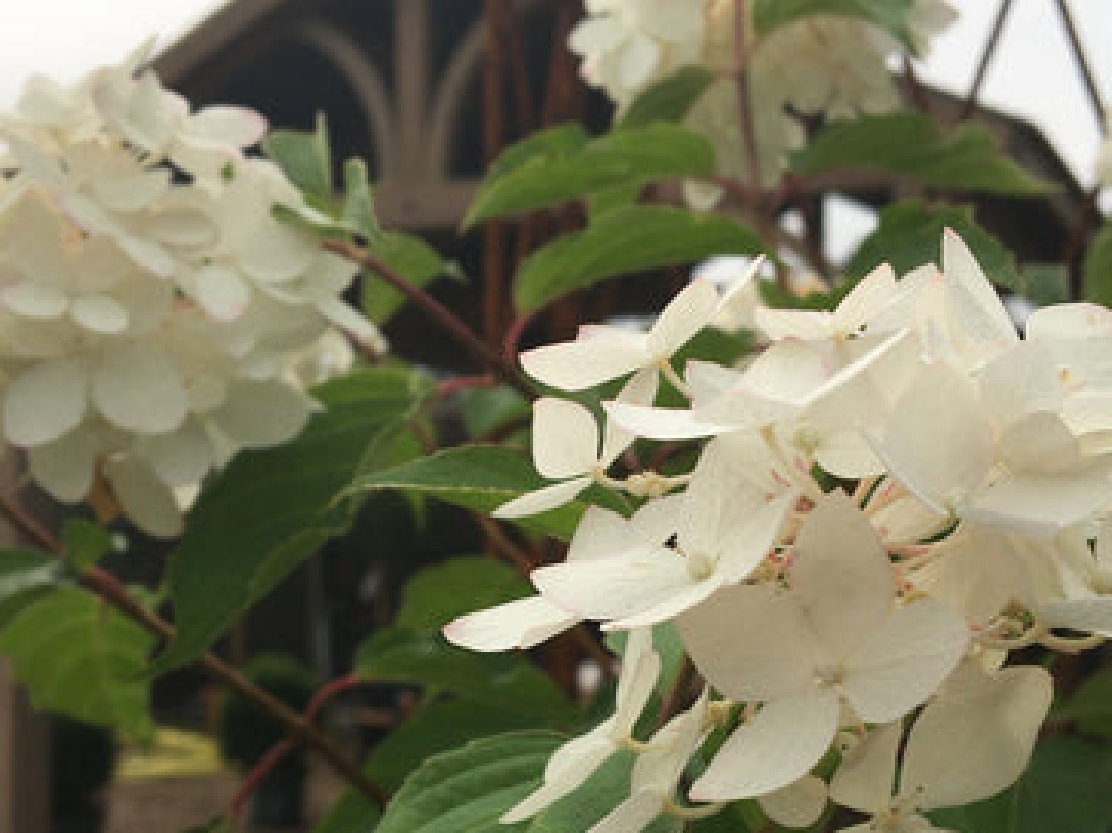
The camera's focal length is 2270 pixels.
I'm trying to figure out how much farther back the surface at (329, 430) is than the individual white floret near (905, 831). Any idea? Give it in inches. Digits only.
Answer:
9.4
Looking at this photo, what's the depth of the white flower petal near (840, 577)? Give it in inches. Digits only.
Answer:
10.6
From where the camera sits, does the surface at (556, 436) lie nearer than the surface at (840, 684)?
Answer:
No
Tell me how far it is between the white flower petal near (840, 577) and the individual white floret near (905, 831). Give it in inches. Digits only.
Answer:
1.4
Depth reading at the surface at (133, 414)? Give it in inches. Digits only.
Answer:
19.3
Estimate, in the real 3D scene, the distance from the surface at (556, 436) to the surface at (329, 430). Give it in inches. Digits only.
Answer:
8.5
